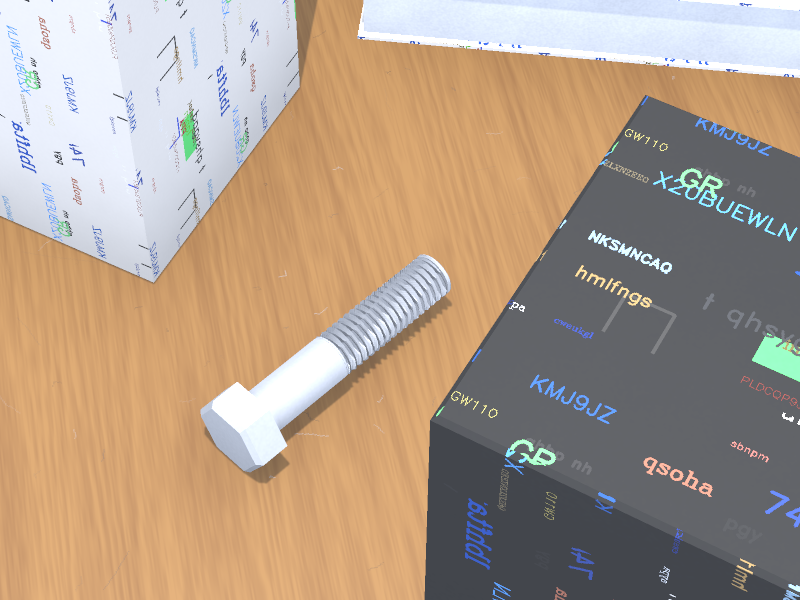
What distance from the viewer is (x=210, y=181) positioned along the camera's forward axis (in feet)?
1.629

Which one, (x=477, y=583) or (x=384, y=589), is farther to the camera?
(x=384, y=589)

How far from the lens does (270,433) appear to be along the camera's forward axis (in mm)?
446

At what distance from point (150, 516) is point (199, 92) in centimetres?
10.2

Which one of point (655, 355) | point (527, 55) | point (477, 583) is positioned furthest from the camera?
point (527, 55)

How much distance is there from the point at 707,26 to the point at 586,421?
0.943 ft

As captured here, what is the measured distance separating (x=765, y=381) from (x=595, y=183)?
4.0 centimetres

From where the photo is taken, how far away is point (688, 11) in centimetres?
51.9

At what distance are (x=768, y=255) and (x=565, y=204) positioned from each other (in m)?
0.234

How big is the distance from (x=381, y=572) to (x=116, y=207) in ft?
0.358

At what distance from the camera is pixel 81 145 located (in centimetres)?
45.7

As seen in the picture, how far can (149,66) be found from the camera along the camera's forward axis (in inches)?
17.28

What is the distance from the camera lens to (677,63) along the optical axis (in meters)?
0.533

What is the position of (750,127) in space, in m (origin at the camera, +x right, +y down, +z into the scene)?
(0.093, -0.046, 0.521)

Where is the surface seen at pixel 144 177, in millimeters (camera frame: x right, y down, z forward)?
(-60, -29, 459)

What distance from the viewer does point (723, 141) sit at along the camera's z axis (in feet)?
0.933

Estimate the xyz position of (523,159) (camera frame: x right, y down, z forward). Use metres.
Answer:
(0.032, -0.037, 0.514)

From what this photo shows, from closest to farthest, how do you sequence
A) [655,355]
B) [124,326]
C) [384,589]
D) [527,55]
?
[655,355], [384,589], [124,326], [527,55]

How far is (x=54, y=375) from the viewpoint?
473 millimetres

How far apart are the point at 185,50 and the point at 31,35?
0.124 ft

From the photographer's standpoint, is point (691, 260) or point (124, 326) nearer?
point (691, 260)

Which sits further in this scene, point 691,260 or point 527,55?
point 527,55

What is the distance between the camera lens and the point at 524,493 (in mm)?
258
